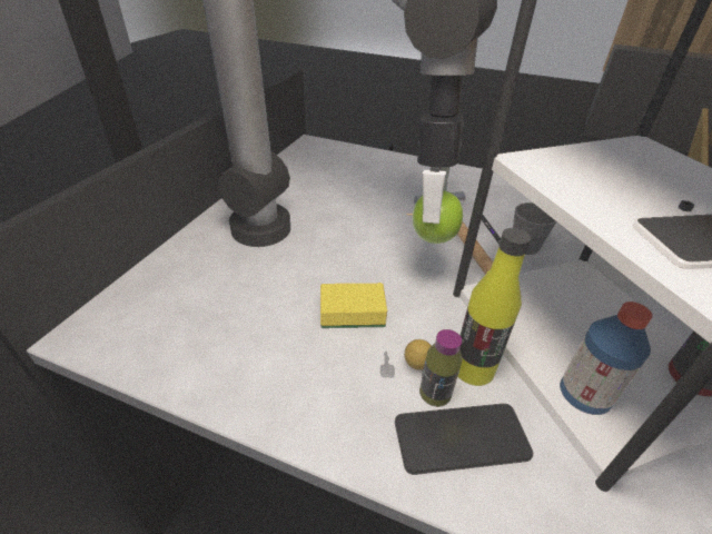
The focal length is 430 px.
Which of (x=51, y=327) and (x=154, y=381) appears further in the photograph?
(x=51, y=327)

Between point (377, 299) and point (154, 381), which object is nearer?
point (154, 381)

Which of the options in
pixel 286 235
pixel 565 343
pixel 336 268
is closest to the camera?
pixel 565 343

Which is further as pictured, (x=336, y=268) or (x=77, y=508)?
(x=77, y=508)

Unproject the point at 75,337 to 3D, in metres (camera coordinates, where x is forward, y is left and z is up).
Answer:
(0.633, 0.415, -0.104)

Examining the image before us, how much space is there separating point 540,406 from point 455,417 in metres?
0.12

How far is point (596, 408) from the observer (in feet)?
1.74

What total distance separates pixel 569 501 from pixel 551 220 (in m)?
0.50

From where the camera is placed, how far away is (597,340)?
19.26 inches

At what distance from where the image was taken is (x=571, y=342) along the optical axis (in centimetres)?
63.2

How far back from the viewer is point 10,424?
1301 mm

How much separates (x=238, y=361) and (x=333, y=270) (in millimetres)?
240

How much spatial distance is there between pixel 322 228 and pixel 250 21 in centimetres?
38.4

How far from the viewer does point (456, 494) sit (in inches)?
18.75

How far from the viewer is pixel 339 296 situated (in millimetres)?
664

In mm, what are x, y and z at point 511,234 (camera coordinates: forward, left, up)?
(466, -169, 36)

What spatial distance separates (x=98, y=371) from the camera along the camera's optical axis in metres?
0.59

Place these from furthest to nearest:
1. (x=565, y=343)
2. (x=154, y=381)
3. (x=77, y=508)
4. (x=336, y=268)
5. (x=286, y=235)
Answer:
(x=77, y=508) > (x=286, y=235) > (x=336, y=268) > (x=565, y=343) > (x=154, y=381)

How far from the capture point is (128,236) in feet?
2.40

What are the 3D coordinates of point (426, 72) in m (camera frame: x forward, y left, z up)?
(0.546, -0.090, 0.247)

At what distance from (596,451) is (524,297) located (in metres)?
0.26

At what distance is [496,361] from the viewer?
559 millimetres

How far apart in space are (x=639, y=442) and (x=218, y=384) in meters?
0.49
